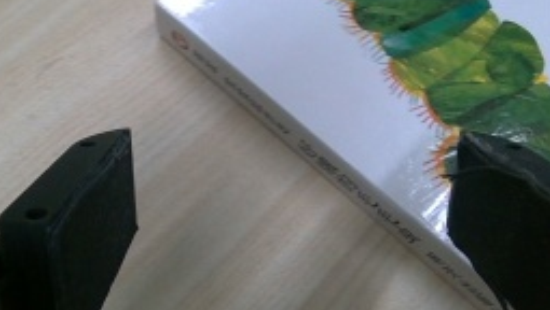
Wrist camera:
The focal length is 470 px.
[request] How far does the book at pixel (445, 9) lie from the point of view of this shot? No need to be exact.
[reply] Close to 13 cm.
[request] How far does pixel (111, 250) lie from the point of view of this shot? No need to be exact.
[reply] Close to 8 cm.
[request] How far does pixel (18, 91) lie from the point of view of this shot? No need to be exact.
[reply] Close to 13 cm.
